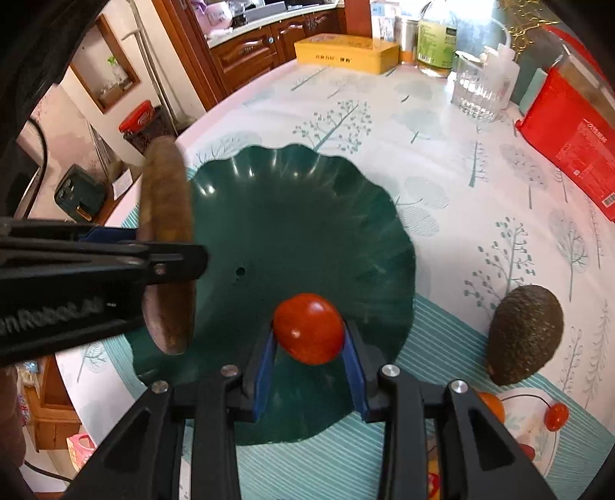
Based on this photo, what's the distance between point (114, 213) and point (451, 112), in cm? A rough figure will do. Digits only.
51
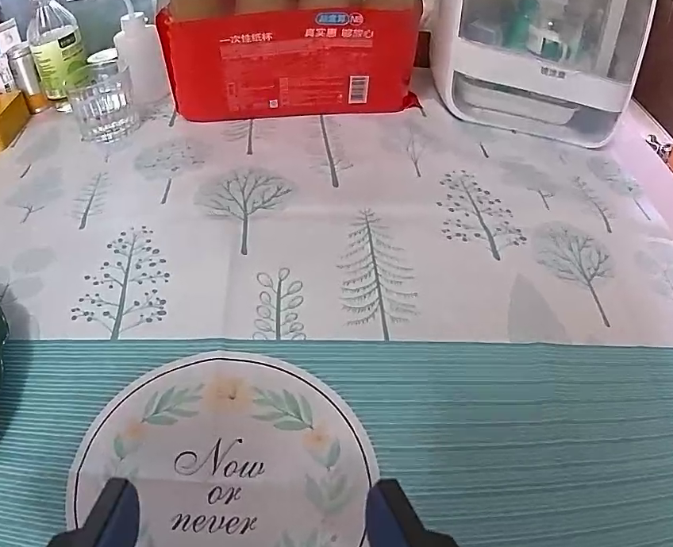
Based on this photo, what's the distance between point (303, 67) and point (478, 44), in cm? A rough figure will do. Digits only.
20
